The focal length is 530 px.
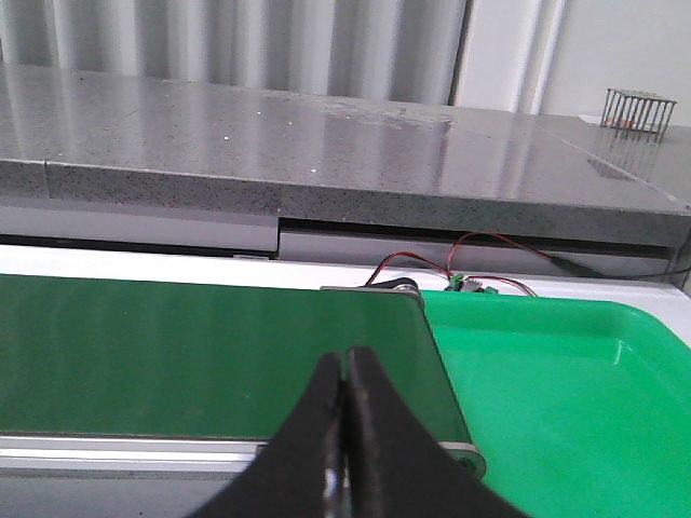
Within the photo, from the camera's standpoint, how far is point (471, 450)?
0.27m

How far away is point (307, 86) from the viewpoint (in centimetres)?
111.2

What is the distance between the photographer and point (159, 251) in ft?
1.90

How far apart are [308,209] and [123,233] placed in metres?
0.20

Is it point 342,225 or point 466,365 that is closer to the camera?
point 466,365

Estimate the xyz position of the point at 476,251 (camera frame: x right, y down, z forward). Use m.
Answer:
(0.150, 0.006, 0.591)

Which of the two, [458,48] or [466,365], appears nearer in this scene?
[466,365]

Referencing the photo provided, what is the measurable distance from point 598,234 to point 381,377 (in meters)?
0.55

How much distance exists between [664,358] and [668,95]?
0.90 m

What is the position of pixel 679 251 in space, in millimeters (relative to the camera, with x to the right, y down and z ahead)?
(375, 6, 596)

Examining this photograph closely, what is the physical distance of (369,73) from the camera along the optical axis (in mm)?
1105

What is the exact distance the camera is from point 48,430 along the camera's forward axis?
0.26 metres

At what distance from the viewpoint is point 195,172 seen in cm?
53.7

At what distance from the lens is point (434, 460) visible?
0.07 metres

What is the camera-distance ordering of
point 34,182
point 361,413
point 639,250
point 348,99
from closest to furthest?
point 361,413
point 34,182
point 639,250
point 348,99

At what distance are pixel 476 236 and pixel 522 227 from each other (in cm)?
5.0

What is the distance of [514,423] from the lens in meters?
0.38

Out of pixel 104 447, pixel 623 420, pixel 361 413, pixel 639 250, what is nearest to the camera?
pixel 361 413

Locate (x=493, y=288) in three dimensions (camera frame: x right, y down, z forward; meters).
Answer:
(0.153, 0.042, 0.535)

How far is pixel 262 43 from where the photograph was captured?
3.490 ft

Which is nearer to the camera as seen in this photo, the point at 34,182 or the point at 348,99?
the point at 34,182

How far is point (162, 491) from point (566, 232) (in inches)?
18.32

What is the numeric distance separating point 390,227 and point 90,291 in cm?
32.0
